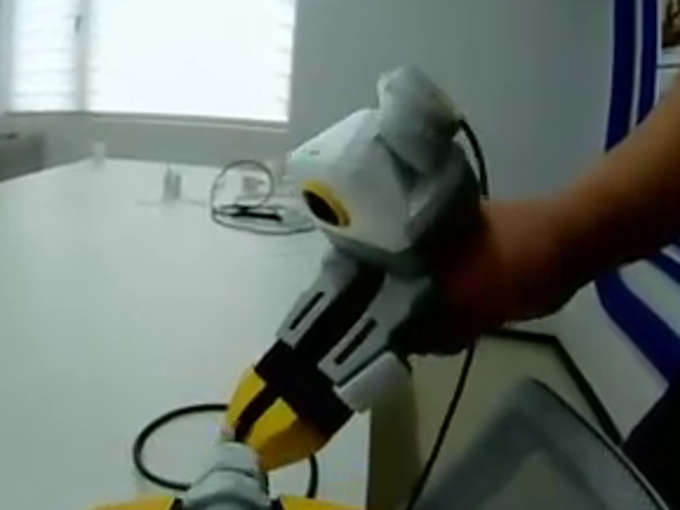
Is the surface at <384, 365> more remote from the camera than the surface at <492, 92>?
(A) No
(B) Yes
A
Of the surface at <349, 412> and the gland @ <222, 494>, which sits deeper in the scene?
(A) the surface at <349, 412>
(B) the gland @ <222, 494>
A
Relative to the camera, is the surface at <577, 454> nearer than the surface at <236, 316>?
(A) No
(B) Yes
B
